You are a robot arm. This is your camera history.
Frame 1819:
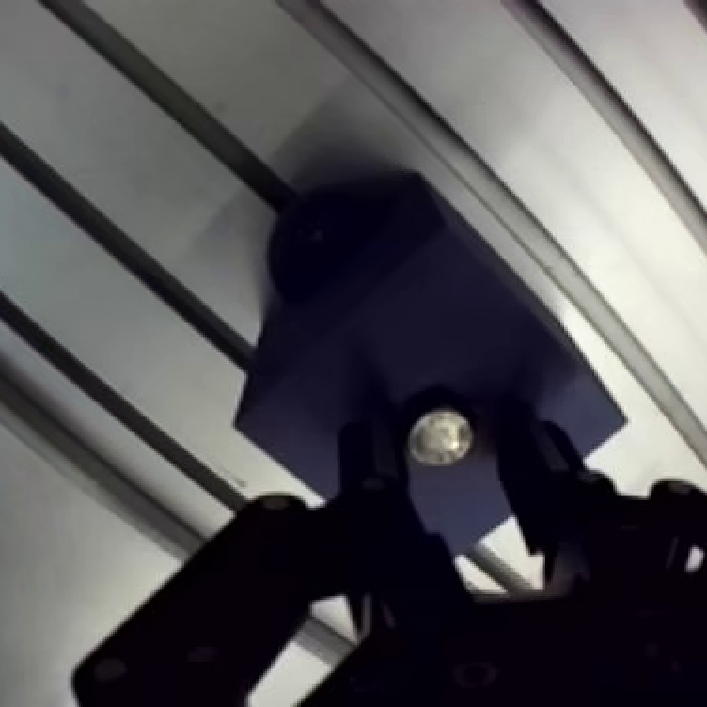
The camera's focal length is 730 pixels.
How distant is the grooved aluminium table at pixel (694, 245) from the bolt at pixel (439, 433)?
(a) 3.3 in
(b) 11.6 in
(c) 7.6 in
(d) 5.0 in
d
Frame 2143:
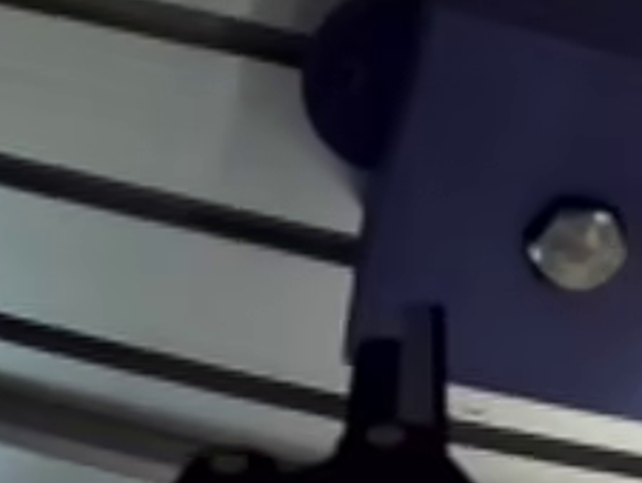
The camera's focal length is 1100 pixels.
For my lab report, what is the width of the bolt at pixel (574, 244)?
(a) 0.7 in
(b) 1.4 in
a
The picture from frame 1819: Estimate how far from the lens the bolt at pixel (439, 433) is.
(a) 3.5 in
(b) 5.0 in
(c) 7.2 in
c
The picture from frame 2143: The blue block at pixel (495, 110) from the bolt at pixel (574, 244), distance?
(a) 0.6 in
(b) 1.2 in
b
